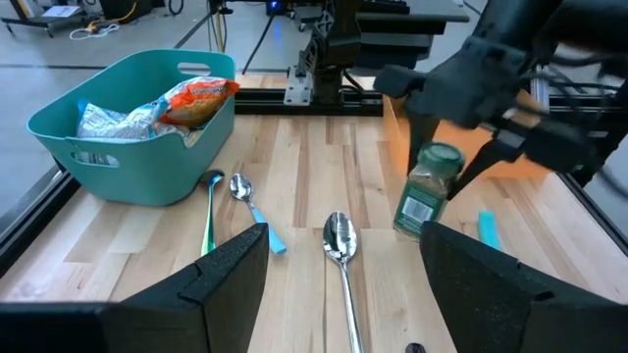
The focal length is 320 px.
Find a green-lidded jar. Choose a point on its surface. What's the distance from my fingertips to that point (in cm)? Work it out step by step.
Where the fingertips would meet: at (346, 234), depth ≈ 11.0 cm
Green-lidded jar: at (437, 170), depth ≈ 31.9 cm
Ahead = object depth - fingertip depth = 31.9 - 11.0 = 20.9 cm
Right of the fingertips ≈ 11.1 cm
Down from the fingertips ≈ -2.8 cm
Straight-line distance = sqrt(ahead^2 + right^2 + down^2) = sqrt(20.9^2 + 11.1^2 + (-2.8)^2) = 23.8 cm
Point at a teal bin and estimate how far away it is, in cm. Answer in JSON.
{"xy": [155, 176], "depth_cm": 38.6}
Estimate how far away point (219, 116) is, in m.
0.48
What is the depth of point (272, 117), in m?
0.61
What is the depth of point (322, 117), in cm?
61.3
